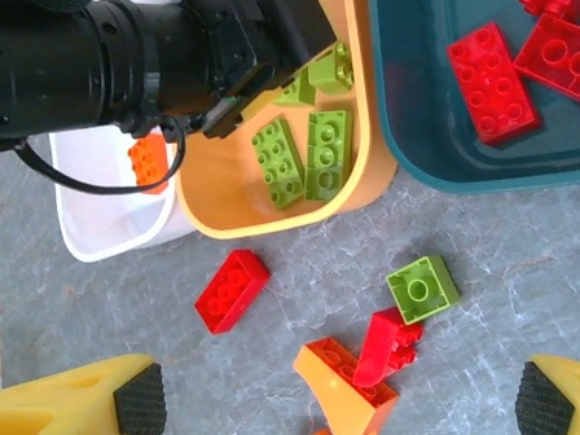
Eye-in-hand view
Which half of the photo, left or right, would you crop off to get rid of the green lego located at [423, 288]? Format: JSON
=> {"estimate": "right"}
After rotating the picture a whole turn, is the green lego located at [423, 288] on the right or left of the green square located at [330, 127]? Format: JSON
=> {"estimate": "right"}
